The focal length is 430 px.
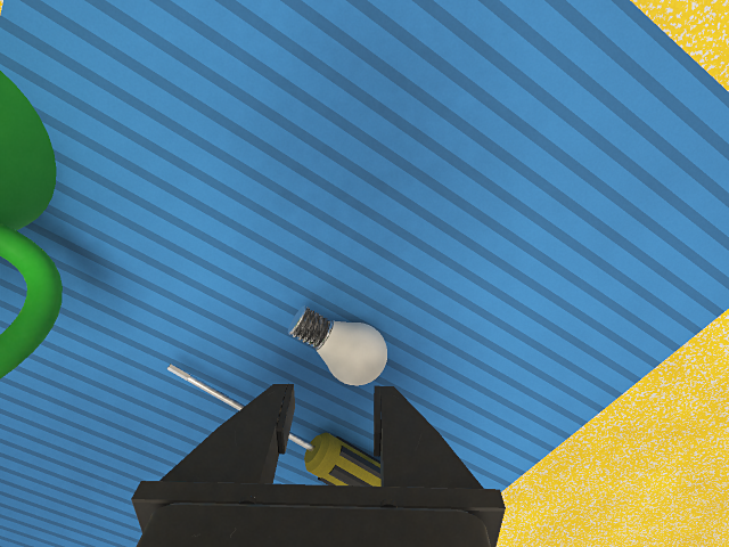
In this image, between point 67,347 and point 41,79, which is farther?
point 67,347

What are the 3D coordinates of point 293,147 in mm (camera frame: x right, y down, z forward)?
(-26, -46, 160)

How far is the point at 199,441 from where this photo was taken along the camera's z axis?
23.2cm

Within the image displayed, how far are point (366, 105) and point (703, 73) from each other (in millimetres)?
114

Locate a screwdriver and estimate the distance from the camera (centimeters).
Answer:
[320, 452], 21.1 centimeters

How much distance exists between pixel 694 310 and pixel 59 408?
307mm

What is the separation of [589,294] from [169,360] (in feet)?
0.637

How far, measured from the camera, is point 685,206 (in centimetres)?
16.8

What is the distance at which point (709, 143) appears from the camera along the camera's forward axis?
0.515ft

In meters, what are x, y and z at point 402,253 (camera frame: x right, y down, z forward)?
(0.016, -0.008, 0.179)

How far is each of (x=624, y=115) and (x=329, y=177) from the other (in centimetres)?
10.8

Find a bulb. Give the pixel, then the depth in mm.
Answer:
(343, 345), 175 mm

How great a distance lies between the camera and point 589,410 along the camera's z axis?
218 mm

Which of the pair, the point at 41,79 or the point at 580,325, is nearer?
the point at 41,79

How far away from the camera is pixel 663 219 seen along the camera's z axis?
0.560ft

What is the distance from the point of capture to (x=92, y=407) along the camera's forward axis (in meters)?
0.222

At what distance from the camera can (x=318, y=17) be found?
0.141 m

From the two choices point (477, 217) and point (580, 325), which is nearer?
point (477, 217)

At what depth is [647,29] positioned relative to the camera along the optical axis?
5.54 inches
